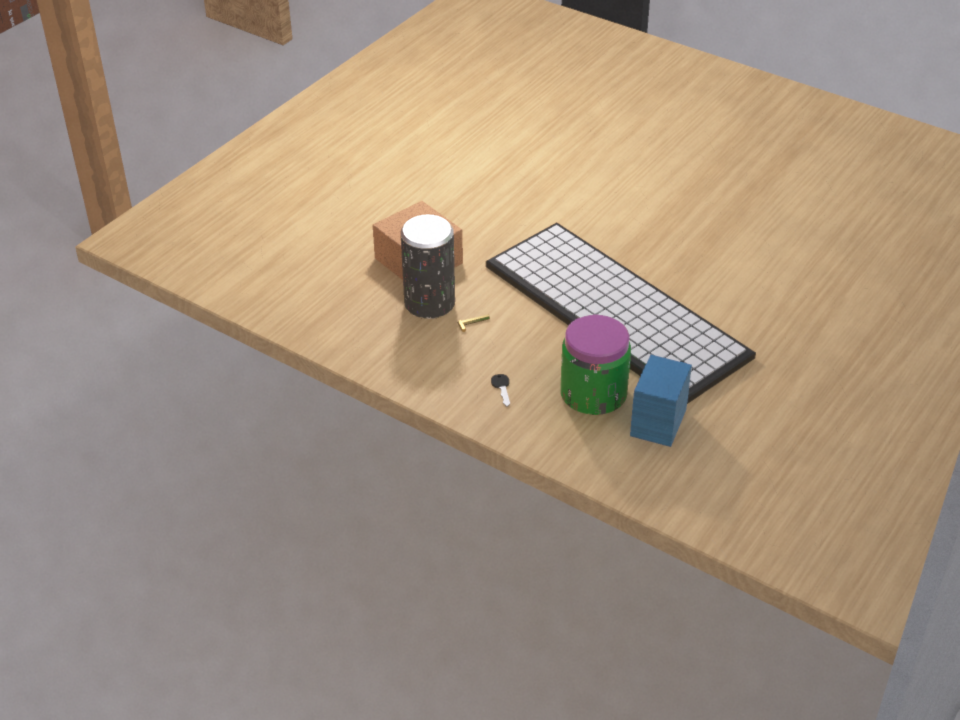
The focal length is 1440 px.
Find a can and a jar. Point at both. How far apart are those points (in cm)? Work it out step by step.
Can: at (428, 266), depth ≈ 177.8 cm
Jar: at (595, 365), depth ≈ 165.3 cm
Offset in the image plane ≈ 23.1 cm
Depth offset = 177.8 − 165.3 = 12.5 cm
Straight-line distance = √(offset in the image plane² + depth offset²) = √(23.1² + 12.5²) = 26.3 cm
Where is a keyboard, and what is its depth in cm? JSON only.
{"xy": [623, 296], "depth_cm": 184.5}
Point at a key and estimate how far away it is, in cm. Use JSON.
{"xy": [502, 386], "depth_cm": 174.2}
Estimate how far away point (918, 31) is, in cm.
397.4
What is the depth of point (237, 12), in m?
3.966
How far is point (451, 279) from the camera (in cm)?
181.4
